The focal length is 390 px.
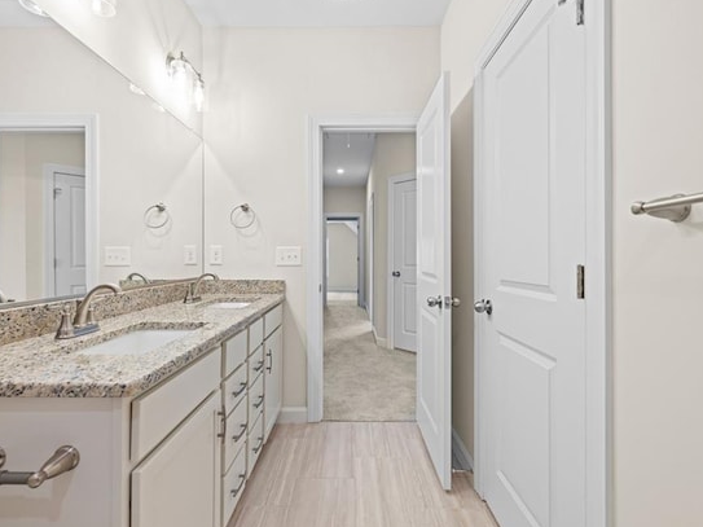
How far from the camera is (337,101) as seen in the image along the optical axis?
2.65 meters

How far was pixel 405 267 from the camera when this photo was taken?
4715 mm

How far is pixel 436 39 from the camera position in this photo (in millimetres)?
2661

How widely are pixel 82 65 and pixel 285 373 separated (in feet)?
6.58

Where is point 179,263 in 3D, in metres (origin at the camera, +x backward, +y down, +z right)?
(-2.39, 0.00, -1.06)

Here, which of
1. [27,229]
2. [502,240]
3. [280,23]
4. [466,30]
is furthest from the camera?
[280,23]

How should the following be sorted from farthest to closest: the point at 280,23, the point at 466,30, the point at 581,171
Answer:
the point at 280,23, the point at 466,30, the point at 581,171

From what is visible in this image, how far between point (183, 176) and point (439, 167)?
1.58 m

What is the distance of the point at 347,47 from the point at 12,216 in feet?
7.29

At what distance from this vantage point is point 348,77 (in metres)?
2.65

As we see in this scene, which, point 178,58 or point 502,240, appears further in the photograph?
point 178,58

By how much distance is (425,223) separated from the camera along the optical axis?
222cm

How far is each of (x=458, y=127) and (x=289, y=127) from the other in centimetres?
114

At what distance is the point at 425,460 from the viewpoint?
7.04ft

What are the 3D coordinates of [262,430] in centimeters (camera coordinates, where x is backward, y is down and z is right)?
(-207, 88, -47)

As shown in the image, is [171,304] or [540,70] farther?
[171,304]

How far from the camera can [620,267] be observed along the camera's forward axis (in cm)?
95

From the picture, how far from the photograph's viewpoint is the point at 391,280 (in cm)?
484

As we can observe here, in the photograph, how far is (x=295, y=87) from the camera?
2652mm

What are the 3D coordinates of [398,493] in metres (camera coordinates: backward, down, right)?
(-1.85, 1.08, 0.22)

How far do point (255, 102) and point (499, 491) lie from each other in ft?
8.54

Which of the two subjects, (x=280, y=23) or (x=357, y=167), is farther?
(x=357, y=167)

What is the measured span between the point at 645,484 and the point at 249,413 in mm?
1465
